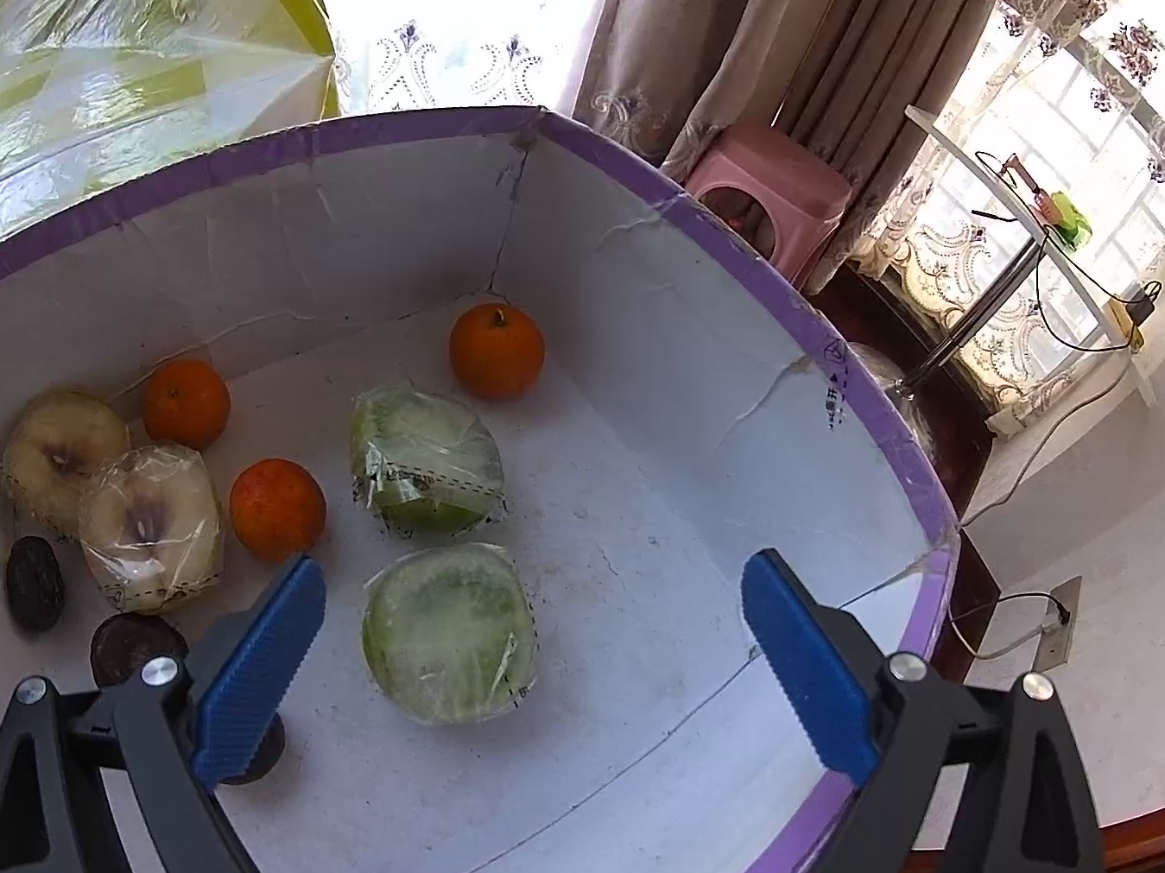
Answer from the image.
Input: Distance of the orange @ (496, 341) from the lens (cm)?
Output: It's about 23.4 cm away.
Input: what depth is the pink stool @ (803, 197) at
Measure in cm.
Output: Close to 83.1 cm.
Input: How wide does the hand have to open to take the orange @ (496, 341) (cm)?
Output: Best guess: 4.4 cm.
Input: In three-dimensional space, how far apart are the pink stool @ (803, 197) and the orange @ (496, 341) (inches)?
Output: Just about 34.1 in.
